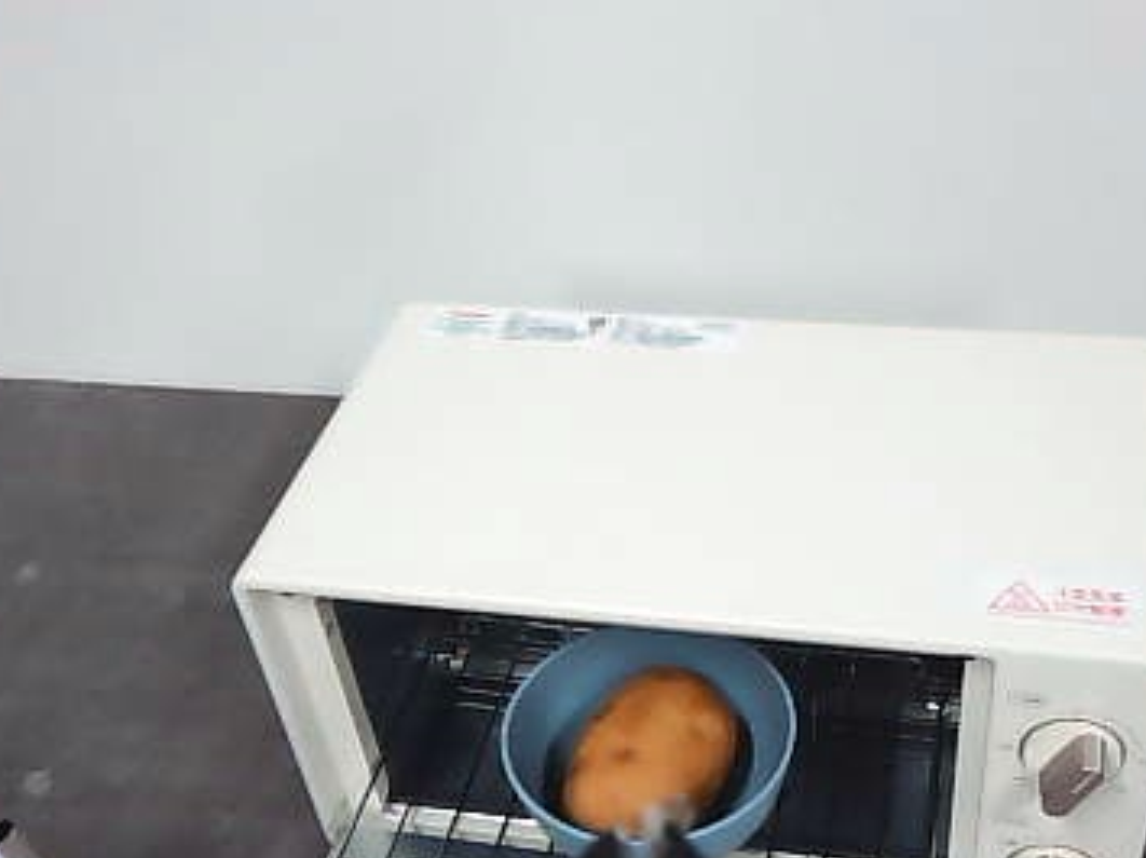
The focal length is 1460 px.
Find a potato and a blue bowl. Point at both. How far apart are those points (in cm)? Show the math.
Potato: pixel (658, 746), depth ≈ 58.6 cm
Blue bowl: pixel (564, 691), depth ≈ 60.7 cm
Offset in the image plane ≈ 4.4 cm
Depth offset = 60.7 − 58.6 = 2.1 cm
Total distance = √(offset in the image plane² + depth offset²) = √(4.4² + 2.1²) = 4.9 cm
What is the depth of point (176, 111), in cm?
86.2
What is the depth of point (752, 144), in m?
0.82
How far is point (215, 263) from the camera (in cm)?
93.4
